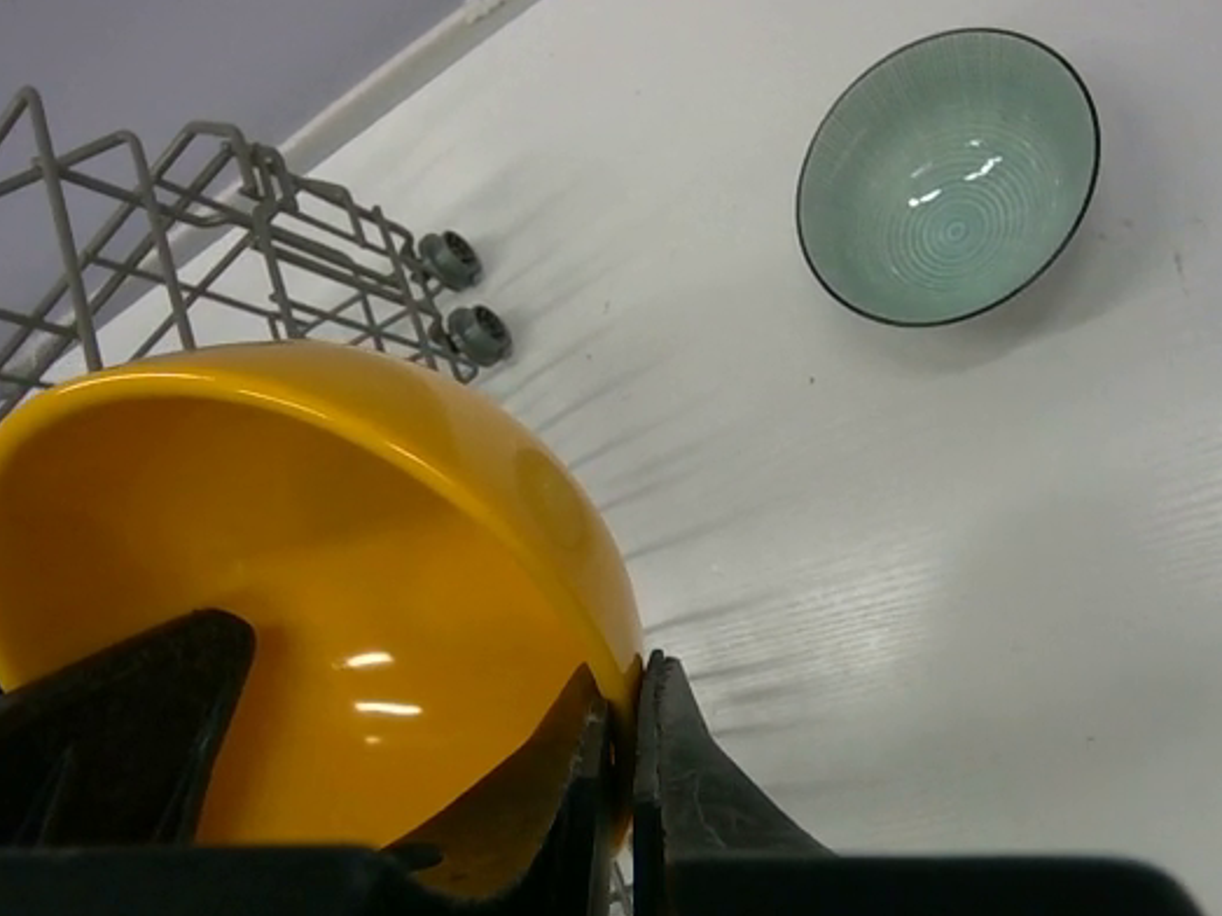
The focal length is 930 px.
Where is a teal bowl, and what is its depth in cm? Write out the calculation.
Position in the image: (949, 174)
Opposite edges: (853, 82), (1040, 269)
Span in pixels = sqrt((1040 - 853)^2 + (269 - 82)^2) = 264 px
Actual span: about 10.4 cm
Depth = focal length * actual span / span in pixels = 930 * 10.4 / 264 = 36.6 cm
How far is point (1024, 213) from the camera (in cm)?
36.1
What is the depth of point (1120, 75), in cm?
36.5
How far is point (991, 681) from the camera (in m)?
0.382
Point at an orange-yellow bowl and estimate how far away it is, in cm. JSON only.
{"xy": [414, 559], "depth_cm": 18.3}
